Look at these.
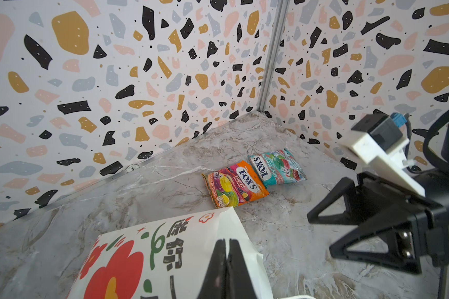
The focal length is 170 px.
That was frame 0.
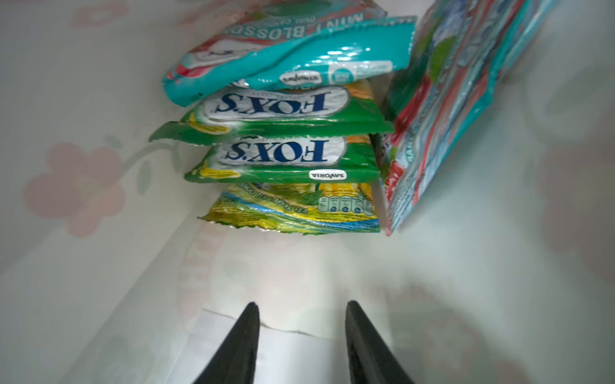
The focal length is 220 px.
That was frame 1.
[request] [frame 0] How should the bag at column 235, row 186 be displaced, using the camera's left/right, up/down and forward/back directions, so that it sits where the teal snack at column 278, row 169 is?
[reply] 0.133 m right, 0.040 m up, 0.051 m forward
